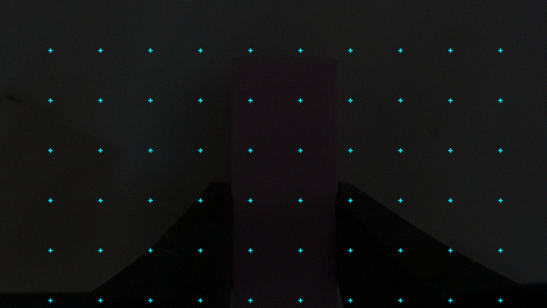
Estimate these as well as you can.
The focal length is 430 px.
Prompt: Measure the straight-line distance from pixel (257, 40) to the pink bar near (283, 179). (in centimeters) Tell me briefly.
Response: Straight-line distance, pixel (257, 40) to the pink bar near (283, 179): 3.6 cm.

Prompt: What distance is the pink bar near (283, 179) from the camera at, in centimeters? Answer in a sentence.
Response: The pink bar near (283, 179) sits 9.3 cm from the camera.

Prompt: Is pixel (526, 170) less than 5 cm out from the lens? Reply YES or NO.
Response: NO

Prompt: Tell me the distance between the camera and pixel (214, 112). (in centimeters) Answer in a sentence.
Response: The range from the camera to pixel (214, 112) is 10.3 cm.

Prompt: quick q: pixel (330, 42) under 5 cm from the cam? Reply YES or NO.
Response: NO

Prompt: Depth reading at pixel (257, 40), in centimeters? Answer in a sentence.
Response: The camera's distance to pixel (257, 40) comes out to 10.4 cm.

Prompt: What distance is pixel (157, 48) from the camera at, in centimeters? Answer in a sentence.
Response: Looking through the camera, pixel (157, 48) is about 10.1 cm away.

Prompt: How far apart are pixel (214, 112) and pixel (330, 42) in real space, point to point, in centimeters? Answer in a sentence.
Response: Taking depth into account, pixel (214, 112) and pixel (330, 42) are 3.4 cm apart.

